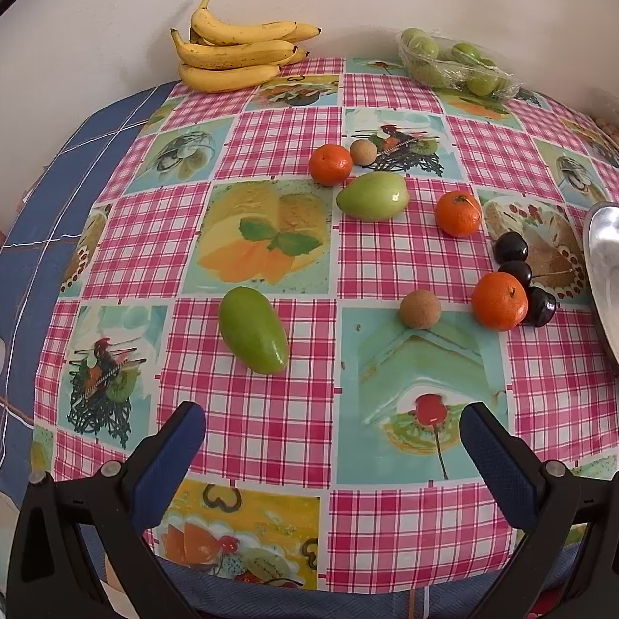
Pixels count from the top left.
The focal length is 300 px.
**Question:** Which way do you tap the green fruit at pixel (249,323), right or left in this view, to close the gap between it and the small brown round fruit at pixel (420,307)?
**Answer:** Right

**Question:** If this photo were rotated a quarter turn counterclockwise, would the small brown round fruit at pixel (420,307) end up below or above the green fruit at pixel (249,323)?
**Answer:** Above

